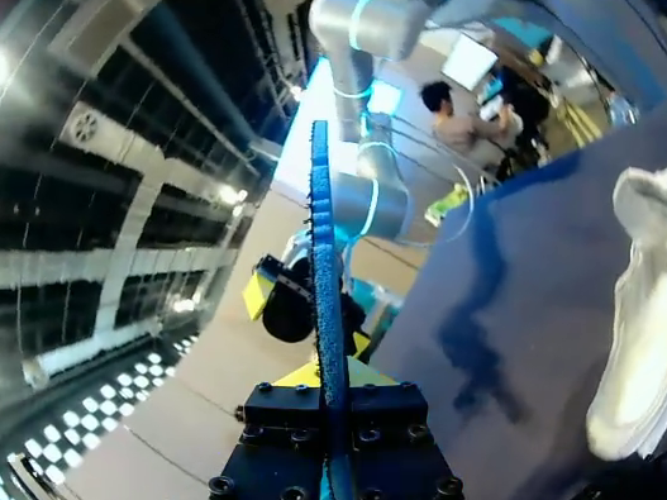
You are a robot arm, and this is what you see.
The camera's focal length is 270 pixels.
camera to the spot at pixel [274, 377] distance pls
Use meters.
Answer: 2.441 m
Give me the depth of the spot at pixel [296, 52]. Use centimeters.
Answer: 473.5 cm
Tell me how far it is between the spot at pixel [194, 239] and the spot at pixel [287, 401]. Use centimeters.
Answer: 637.4 cm
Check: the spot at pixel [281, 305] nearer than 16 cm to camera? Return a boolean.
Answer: false
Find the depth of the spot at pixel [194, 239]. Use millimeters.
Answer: 5579 mm
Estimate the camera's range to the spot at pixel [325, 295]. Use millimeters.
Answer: 84 mm
